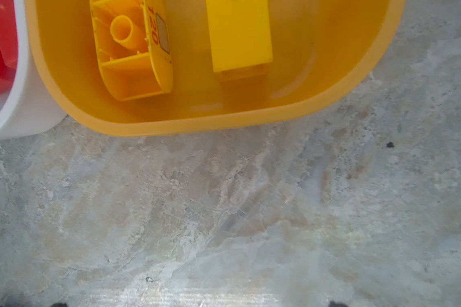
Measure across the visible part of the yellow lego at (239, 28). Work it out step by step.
Real span ≈ 3.1 cm
Edges: (209, 32), (269, 25)
Apparent span = sqrt((269 - 209)^2 + (32 - 25)^2) = 60 px
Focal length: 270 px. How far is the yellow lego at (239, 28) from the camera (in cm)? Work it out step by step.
Distance from the camera = focal length * real span / apparent span = 270 * 3.1 / 60 = 13.9 cm
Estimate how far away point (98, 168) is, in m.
0.202
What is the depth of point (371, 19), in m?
0.112
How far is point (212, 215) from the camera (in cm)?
18.9
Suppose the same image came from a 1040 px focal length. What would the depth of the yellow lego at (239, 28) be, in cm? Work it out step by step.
Distance from the camera = focal length * real span / apparent span = 1040 * 3.1 / 60 = 53.7 cm
